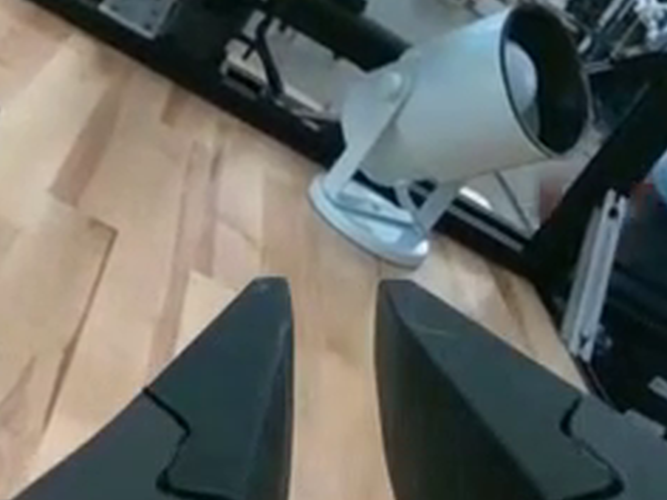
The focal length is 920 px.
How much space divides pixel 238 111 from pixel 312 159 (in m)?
0.06

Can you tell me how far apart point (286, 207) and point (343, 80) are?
197 mm

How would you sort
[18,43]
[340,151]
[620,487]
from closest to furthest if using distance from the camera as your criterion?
[620,487], [18,43], [340,151]

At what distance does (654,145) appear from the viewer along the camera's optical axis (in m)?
0.76

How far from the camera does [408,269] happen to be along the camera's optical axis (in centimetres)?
61.7

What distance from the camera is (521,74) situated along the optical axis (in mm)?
619

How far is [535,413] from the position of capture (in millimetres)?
74

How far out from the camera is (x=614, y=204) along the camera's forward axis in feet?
2.53

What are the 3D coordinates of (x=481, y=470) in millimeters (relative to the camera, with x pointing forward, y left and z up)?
(75, -11, -17)

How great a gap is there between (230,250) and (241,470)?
0.37 meters

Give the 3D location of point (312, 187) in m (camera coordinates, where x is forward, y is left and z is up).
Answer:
(0.561, 0.014, 0.039)

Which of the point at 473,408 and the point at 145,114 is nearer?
the point at 473,408

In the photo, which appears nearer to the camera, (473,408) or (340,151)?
(473,408)

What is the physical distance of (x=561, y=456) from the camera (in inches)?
2.68

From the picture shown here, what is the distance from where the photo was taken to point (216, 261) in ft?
1.37

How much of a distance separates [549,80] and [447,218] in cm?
16.0

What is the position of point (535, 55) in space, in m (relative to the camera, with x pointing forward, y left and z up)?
(0.627, -0.136, 0.134)

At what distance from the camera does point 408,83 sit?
623mm

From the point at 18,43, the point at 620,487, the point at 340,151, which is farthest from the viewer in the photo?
the point at 340,151

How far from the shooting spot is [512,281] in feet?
2.38

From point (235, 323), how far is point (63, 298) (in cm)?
24.1

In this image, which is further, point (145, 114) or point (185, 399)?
point (145, 114)

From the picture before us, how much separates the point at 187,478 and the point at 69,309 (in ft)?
0.87
